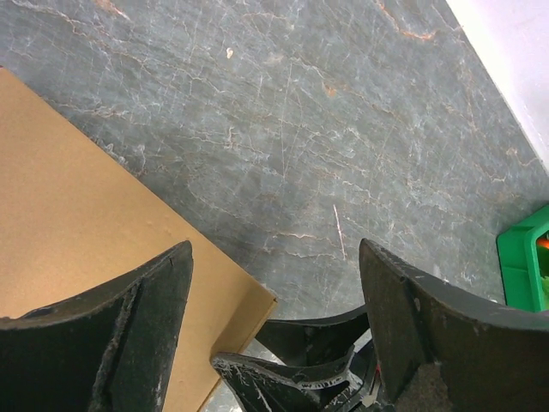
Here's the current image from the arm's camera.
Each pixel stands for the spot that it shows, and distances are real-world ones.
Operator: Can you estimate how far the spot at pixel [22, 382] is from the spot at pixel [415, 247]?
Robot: About 47.8cm.
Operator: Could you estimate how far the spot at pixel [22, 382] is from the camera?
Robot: About 5.6cm.
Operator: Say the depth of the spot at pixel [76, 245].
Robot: About 21.9cm.
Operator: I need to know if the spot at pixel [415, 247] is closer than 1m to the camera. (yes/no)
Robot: Yes.
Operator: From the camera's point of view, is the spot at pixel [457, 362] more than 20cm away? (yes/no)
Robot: No.
